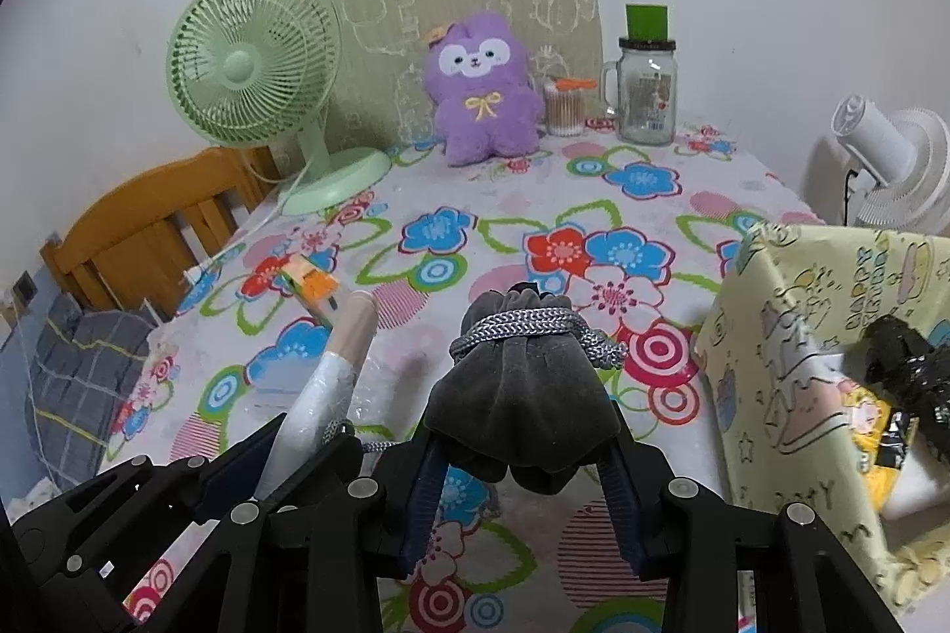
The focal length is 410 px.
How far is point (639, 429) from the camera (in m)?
0.201
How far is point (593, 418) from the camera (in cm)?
9.6
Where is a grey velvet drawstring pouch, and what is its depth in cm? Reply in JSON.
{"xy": [526, 405], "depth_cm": 9.6}
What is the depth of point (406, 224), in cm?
38.8
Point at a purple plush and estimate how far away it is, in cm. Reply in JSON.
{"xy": [475, 77], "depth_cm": 43.2}
